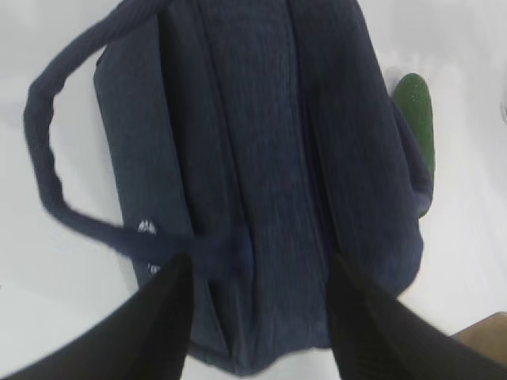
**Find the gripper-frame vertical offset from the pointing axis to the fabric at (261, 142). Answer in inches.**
Shift 1.2 inches up.

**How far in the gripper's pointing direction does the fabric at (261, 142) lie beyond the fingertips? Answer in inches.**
2.4 inches or so.

